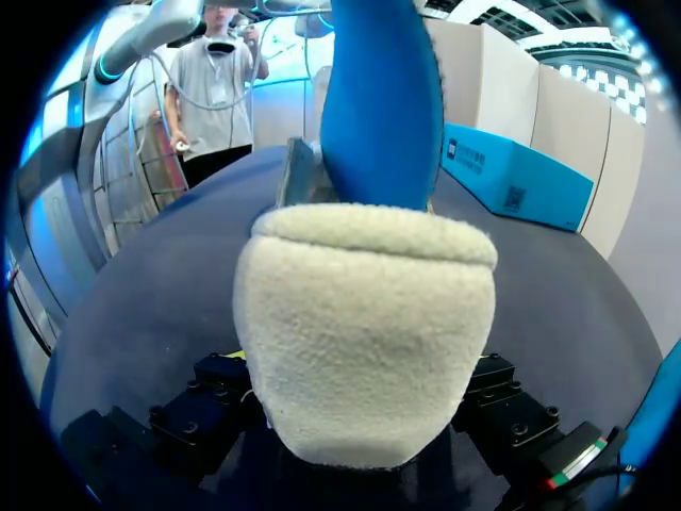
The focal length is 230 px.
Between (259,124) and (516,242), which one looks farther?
(259,124)

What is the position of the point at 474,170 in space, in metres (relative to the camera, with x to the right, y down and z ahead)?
(0.253, -0.194, 0.402)

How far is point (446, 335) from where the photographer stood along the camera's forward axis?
4.6 cm

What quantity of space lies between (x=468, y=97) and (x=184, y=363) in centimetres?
184.7

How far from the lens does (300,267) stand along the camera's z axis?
0.04 m

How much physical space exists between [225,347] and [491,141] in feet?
1.61

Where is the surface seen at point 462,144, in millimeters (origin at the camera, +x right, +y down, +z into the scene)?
(258, -284, 443)

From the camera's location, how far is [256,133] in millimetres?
1528

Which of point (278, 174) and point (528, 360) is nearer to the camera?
point (528, 360)

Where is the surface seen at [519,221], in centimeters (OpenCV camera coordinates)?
(30.9, -7.5, 33.4)

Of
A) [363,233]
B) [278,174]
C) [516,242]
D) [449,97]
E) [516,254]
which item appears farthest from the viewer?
[449,97]

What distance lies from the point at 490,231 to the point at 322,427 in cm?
33.2

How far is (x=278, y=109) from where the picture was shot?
56.19 inches

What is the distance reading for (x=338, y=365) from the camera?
47 millimetres

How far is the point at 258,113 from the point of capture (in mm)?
1403

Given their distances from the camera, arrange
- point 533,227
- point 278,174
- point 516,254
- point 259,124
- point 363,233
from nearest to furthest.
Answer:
1. point 363,233
2. point 516,254
3. point 533,227
4. point 278,174
5. point 259,124

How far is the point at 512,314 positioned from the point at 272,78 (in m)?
1.94

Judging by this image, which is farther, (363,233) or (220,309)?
(220,309)

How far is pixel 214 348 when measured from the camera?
13.0 centimetres

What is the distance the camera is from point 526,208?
0.33 metres

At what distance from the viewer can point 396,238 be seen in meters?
0.05

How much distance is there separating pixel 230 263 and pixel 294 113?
179.5 cm

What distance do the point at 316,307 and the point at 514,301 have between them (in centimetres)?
21.7
